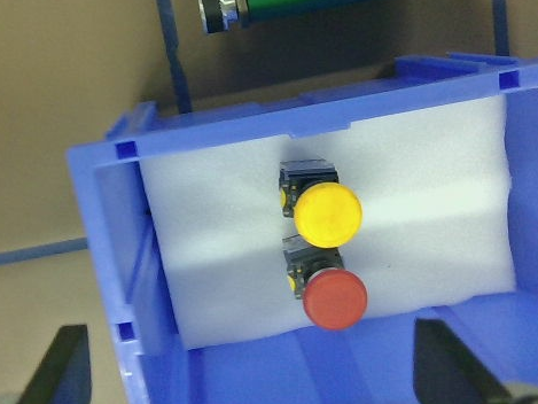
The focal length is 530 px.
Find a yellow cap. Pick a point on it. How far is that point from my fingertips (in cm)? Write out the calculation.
Where the fingertips would meet: at (248, 333), depth: about 16.0 cm
Yellow cap: at (327, 212), depth: about 29.8 cm
Ahead = object depth - fingertip depth = 29.8 - 16.0 = 13.8 cm
Right of the fingertips: about 5.4 cm
Down from the fingertips: about -1.8 cm
Total distance = sqrt(ahead^2 + right^2 + down^2) = sqrt(13.8^2 + 5.4^2 + (-1.8)^2) = 14.9 cm
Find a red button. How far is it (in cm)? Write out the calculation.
Position in the image: (335, 296)
Opposite edges: (303, 299), (366, 299)
Size in pixels = 366 - 303 = 63 px
Real size: about 3.7 cm
Depth = focal length * real size / size in pixels = 530 * 3.7 / 63 = 31.1 cm
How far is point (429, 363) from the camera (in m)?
0.135
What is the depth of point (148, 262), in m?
0.348
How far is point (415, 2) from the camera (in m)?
0.379
